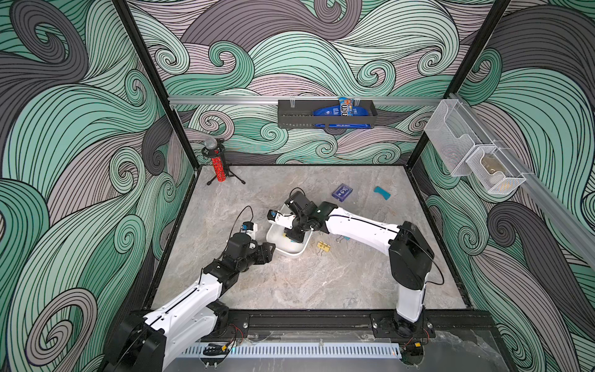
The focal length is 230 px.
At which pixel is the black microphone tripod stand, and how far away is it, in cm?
(218, 152), 95.5 cm
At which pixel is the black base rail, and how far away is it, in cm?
(376, 326), 74.0 cm
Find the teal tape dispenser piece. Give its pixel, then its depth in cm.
(386, 195), 110.0 cm
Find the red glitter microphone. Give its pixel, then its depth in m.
(219, 172), 1.046 m
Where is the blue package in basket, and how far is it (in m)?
(346, 108), 0.918 m
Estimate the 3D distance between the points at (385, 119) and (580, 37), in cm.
58.6
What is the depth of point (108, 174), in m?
0.689
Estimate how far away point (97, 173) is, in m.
0.649
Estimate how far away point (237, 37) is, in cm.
81.0
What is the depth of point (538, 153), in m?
0.622
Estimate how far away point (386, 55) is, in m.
0.860
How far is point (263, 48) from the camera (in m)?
0.836
